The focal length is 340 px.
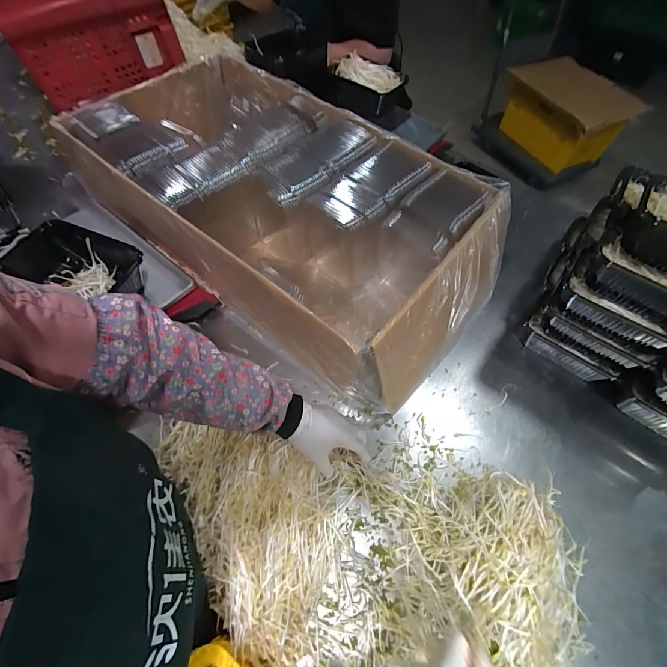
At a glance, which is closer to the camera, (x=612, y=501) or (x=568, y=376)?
(x=612, y=501)

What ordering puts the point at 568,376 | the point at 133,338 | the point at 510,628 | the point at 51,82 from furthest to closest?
the point at 51,82 → the point at 568,376 → the point at 510,628 → the point at 133,338

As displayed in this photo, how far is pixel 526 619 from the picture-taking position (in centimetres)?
39.7

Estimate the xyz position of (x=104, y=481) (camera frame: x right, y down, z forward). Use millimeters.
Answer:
(-177, 114, 266)

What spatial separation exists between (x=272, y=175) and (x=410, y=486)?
58.0 cm

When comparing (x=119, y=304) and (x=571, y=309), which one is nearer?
(x=119, y=304)

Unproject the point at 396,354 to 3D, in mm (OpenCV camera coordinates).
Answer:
(88, 29, 479)

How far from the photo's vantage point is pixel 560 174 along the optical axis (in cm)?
211.7

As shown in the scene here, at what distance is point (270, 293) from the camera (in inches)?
18.85

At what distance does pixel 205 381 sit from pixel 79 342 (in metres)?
0.13

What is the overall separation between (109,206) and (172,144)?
17.3 cm

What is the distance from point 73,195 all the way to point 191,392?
29.17 inches

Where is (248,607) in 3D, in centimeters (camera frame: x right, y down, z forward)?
(-10.4, 33.4, 42.0)

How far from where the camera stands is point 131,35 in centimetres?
74.4

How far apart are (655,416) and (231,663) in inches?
27.71

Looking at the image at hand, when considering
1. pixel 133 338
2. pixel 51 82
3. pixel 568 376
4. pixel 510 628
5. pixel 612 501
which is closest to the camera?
pixel 133 338

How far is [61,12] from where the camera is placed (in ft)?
2.18

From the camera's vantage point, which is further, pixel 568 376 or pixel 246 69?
pixel 246 69

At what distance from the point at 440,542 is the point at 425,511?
0.142 feet

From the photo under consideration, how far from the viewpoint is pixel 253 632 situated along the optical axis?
0.41 meters

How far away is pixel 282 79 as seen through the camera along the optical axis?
0.73m

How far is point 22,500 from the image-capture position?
0.21 metres

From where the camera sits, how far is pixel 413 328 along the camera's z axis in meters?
0.48
